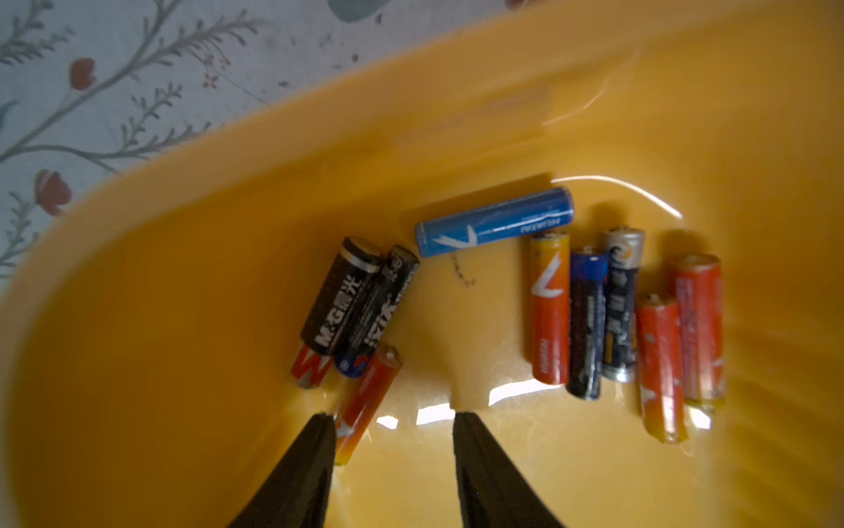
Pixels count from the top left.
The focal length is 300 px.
Looking at the gripper, is the blue battery located at (540, 211) off to its left or its right? right
Relative to the gripper, how far over to the left or right is the dark battery located at (590, 262)? In m, please. right: 0.053
Vertically, in the tool's frame, how far is it from the tool tip's line to the dark battery located at (590, 262)? In m, please. up: 0.050
Is the black battery located at (347, 284) located at the right of the gripper, in this picture? No
How far does the hand have to reach forward to get level with the dark battery located at (590, 262)? In m, please. Just the number. 0.011
If the end effector wanted to touch the orange battery located at (365, 398), how should it shift along each of its own axes? In m, please. left: 0.012; up: 0.009; forward: 0.003
Give the up/down error between the gripper's forward axis and the black battery located at (347, 284), measured in the wrist camera view. In m, please. up: 0.043
